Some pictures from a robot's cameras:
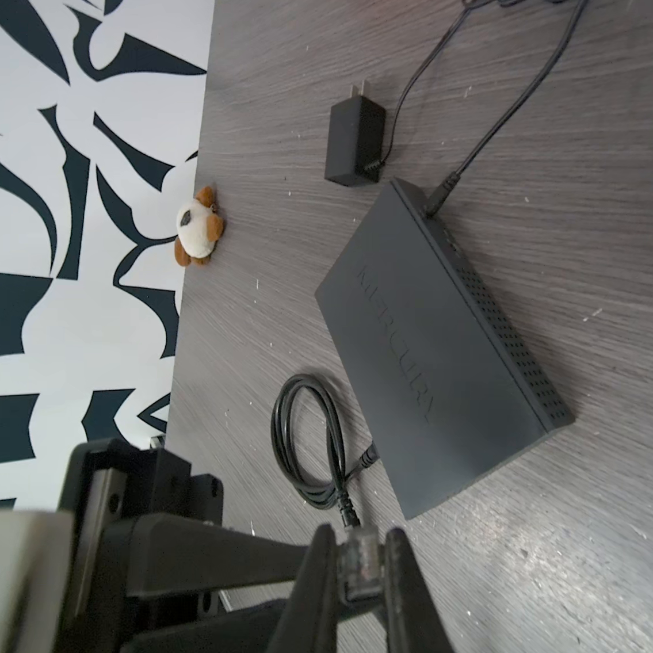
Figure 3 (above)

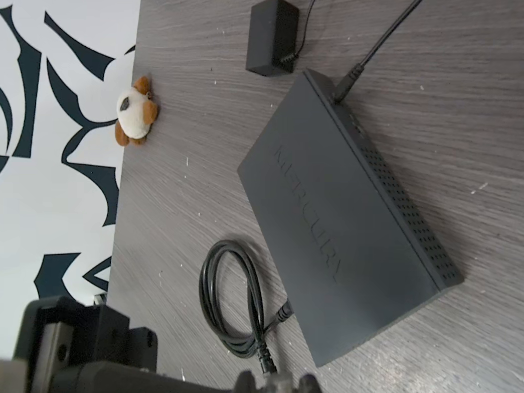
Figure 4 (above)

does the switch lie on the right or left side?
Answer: Right
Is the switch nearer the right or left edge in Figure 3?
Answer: Right
